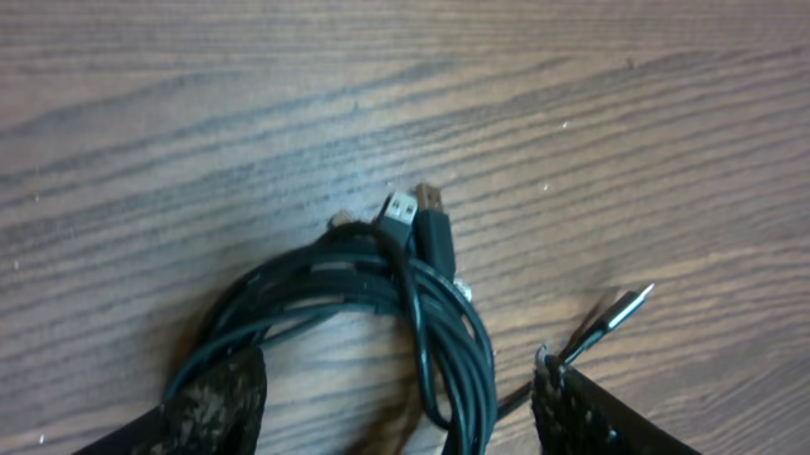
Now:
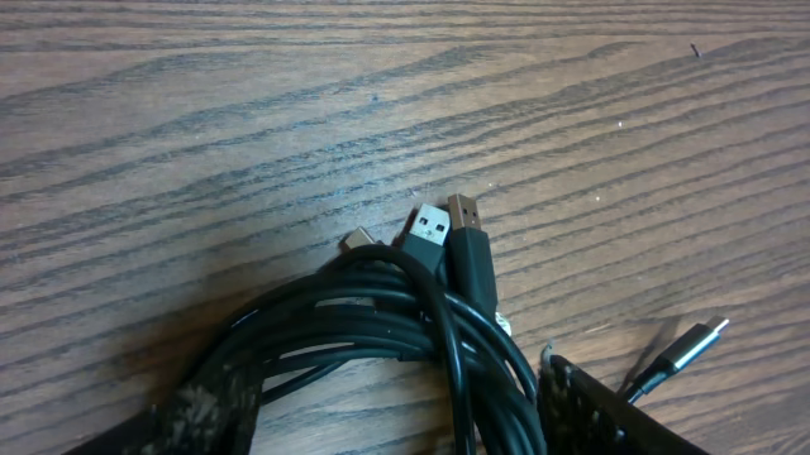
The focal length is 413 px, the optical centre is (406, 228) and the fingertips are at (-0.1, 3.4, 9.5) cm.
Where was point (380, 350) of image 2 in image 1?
[360, 305]
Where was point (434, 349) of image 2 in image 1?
[400, 300]
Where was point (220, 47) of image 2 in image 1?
[229, 66]
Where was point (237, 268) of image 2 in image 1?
[245, 243]
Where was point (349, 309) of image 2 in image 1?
[335, 270]
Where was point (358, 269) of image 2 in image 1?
[341, 243]
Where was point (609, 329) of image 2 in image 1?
[556, 297]
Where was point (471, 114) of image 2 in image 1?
[437, 118]
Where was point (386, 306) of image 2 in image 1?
[364, 269]
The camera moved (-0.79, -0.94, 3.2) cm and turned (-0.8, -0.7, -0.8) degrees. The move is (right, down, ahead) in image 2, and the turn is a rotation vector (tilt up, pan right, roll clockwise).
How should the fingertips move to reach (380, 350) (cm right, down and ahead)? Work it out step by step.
Match in image 1: (360, 305)
Lens distortion: small
With the camera's turn undone = (360, 305) rotated by (0.8, 0.7, 0.8) degrees = (364, 298)
Parallax in y = 298 − 350 = -52 px
Pixels from centre = 298 − 228 = 70 px
Depth = (focal length × move down − pixels from centre × move ahead) ÷ parallax = (413 × (-0.94) − 70 × 3.2) ÷ (-52) = (-388.22 − 224) ÷ (-52) = -612.22 ÷ (-52) = 11.8 cm
Right of the camera = (x − centre x) × depth ÷ focal length = (380 − 406) × 11.8 ÷ 413 = -0.7 cm
Down from the camera = (y − centre y) × depth ÷ focal length = (350 − 228) × 11.8 ÷ 413 = 3.5 cm
Offset = (right, down, depth) − fingertips = (-0.7, 3.5, 11.8) − (-0.1, 3.4, 9.5) = (-0.6, 0.1, 2.3) cm
Between the fingers? no
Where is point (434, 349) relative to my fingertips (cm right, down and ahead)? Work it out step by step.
Match in image 1: (400, 300)
Lens distortion: small
With the camera's turn undone = (400, 300) rotated by (0.8, 0.7, 0.8) degrees = (404, 294)
Parallax in y = 294 − 349 = -55 px
Pixels from centre = 294 − 228 = 66 px
Depth = (focal length × move down − pixels from centre × move ahead) ÷ parallax = (413 × (-0.94) − 66 × 3.2) ÷ (-55) = (-388.22 − 211.2) ÷ (-55) = -599.42 ÷ (-55) = 10.9 cm
Right of the camera = (x − centre x) × depth ÷ focal length = (434 − 406) × 10.9 ÷ 413 = 0.7 cm
Down from the camera = (y − centre y) × depth ÷ focal length = (349 − 228) × 10.9 ÷ 413 = 3.2 cm
Offset = (right, down, depth) − fingertips = (0.7, 3.2, 10.9) − (-0.1, 3.4, 9.5) = (0.8, -0.2, 1.4) cm
Between the fingers? maybe
